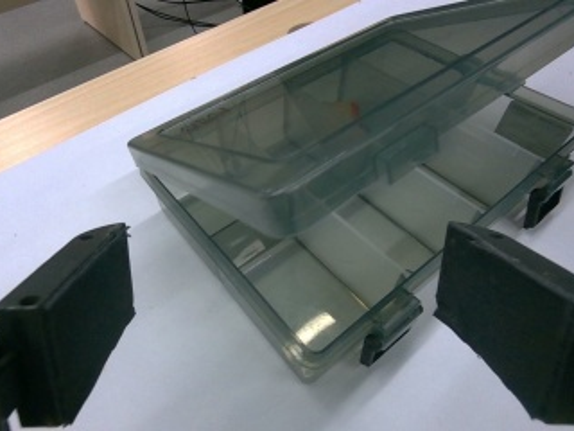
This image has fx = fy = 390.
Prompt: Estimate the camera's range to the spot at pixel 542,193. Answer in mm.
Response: around 201 mm

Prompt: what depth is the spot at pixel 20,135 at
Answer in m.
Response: around 0.298 m

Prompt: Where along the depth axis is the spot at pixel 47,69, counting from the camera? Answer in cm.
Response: around 160.0 cm

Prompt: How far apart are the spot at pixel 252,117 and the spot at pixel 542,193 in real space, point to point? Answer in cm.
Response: around 15.3 cm

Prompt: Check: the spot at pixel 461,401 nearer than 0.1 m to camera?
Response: no

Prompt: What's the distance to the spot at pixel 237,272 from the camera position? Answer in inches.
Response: around 5.9 in

